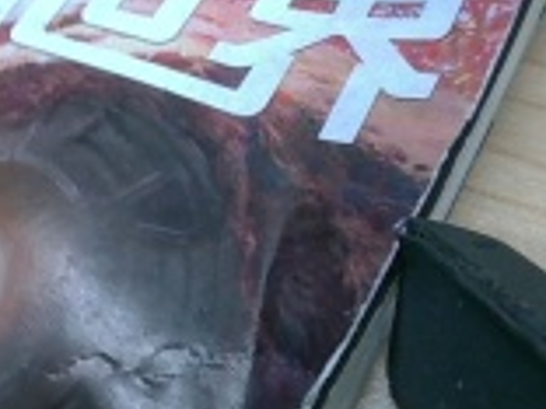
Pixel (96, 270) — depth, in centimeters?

11.7 centimeters.

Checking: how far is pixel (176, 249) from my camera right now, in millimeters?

117 millimeters.

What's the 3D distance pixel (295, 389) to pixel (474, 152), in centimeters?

4.7 centimeters.

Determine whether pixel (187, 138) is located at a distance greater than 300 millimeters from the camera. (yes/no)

No.

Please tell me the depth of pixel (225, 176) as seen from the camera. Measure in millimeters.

122 millimeters.

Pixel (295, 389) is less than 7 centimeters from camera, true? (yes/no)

No.

